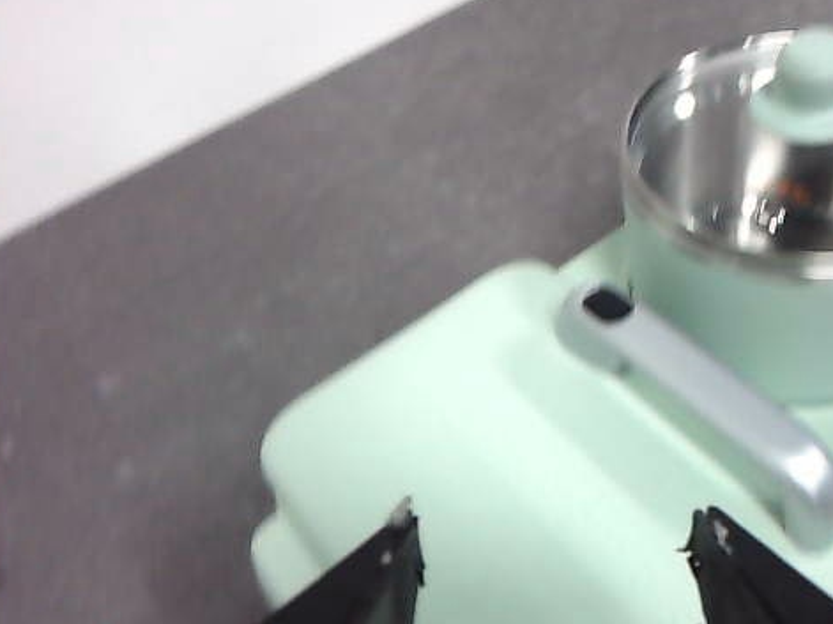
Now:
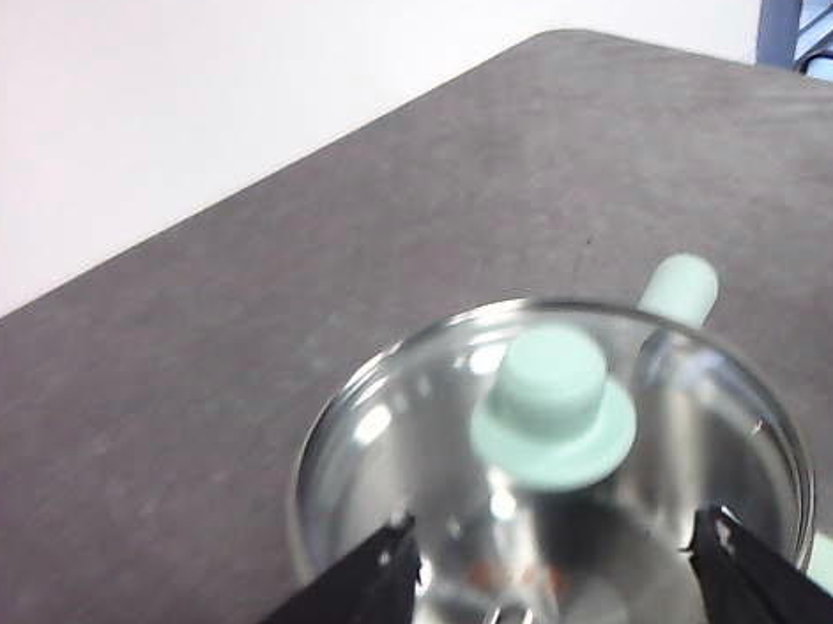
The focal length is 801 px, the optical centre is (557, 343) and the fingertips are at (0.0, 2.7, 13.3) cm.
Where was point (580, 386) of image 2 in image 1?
out of view
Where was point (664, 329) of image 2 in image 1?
out of view
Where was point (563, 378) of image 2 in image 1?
[826, 62]
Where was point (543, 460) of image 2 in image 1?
[801, 124]
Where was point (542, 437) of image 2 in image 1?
[803, 107]
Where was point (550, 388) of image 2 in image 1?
[816, 68]
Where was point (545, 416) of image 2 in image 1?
[809, 89]
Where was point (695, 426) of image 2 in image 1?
out of view
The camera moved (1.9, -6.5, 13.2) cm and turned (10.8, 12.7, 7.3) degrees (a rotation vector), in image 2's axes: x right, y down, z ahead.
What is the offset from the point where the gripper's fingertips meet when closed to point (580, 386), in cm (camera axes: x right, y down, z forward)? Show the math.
In image 1: out of view, so can't triangulate
Estimated depth ≈ 21.9 cm
Right of the camera = (x − centre x) × depth ÷ focal length = (580 − 557) × 21.9 ÷ 801 = 0.6 cm
Down from the camera = (y − centre y) × depth ÷ focal length = (386 − 343) × 21.9 ÷ 801 = 1.2 cm
From the fingertips = (right, down, depth) − fingertips = (0.6, 1.2, 21.9) − (0.0, 2.7, 13.3) = (0.6, -1.5, 8.6) cm
Between the fingers? no
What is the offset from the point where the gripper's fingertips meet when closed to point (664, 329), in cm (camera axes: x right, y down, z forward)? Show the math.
In image 1: out of view, so can't triangulate
Estimated depth ≈ 28.6 cm
Right of the camera = (x − centre x) × depth ÷ focal length = (664 − 557) × 28.6 ÷ 801 = 3.8 cm
Down from the camera = (y − centre y) × depth ÷ focal length = (329 − 343) × 28.6 ÷ 801 = -0.5 cm
From the fingertips = (right, down, depth) − fingertips = (3.8, -0.5, 28.6) − (0.0, 2.7, 13.3) = (3.8, -3.2, 15.3) cm
Between the fingers? no
